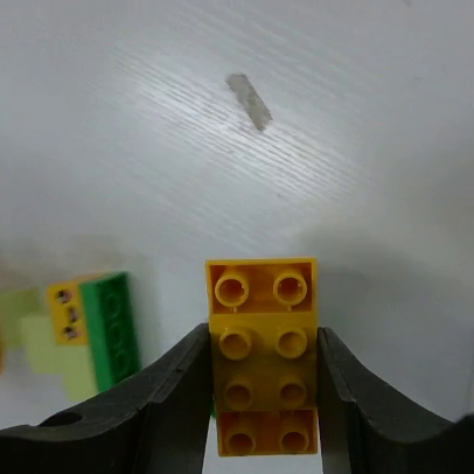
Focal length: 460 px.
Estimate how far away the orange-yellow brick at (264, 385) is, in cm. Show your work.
Real span: about 6.0 cm
Edge pixels: (261, 259), (266, 454)
Apparent span = sqrt((266 - 261)^2 + (454 - 259)^2) = 195 px
Depth = focal length * real span / apparent span = 460 * 6.0 / 195 = 14.2 cm
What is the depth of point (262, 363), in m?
0.134
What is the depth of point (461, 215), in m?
0.215
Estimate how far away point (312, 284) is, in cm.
13.2
